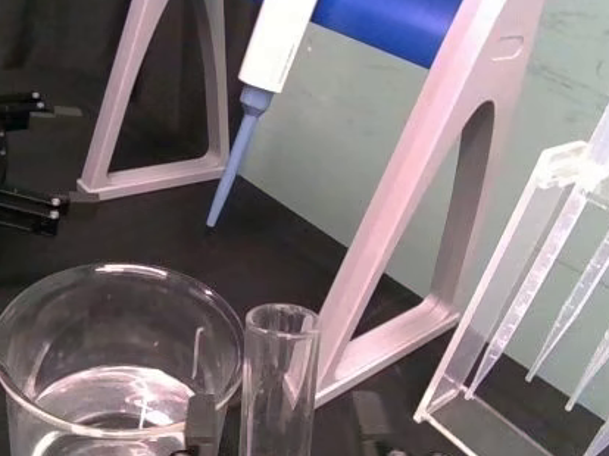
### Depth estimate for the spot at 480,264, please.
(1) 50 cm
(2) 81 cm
2

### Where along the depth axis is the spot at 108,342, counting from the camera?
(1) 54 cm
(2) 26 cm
2

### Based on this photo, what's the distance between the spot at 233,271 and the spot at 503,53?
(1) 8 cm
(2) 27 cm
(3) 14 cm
2

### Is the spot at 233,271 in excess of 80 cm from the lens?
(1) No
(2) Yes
1

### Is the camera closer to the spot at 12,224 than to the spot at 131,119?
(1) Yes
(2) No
1

